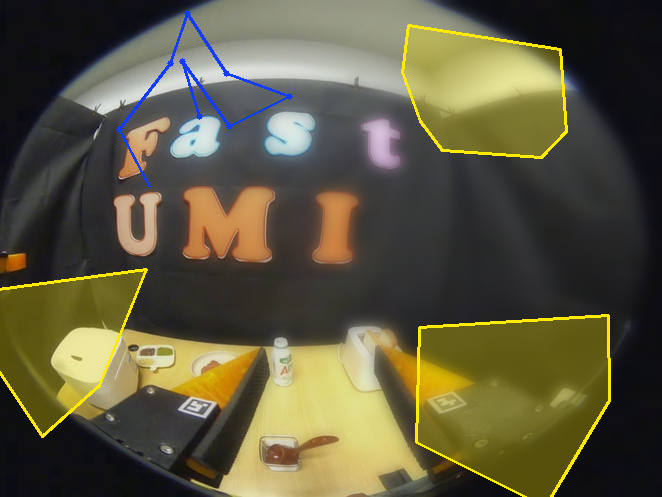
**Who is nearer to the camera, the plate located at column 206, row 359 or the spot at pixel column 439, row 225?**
the plate located at column 206, row 359

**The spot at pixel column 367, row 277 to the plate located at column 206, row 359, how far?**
73.4 centimeters

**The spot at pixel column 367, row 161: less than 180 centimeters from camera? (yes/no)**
yes

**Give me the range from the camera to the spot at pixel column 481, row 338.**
69.9 centimeters

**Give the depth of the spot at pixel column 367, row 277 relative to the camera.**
92.2 centimeters

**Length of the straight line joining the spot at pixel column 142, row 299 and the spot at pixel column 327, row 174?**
104.7 centimeters

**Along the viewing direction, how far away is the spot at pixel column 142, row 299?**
71.8 centimeters

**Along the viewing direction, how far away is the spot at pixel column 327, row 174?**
84.3 centimeters

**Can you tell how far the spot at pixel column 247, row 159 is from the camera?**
76.2 centimeters

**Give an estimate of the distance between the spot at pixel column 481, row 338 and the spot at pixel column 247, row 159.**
126.1 centimeters

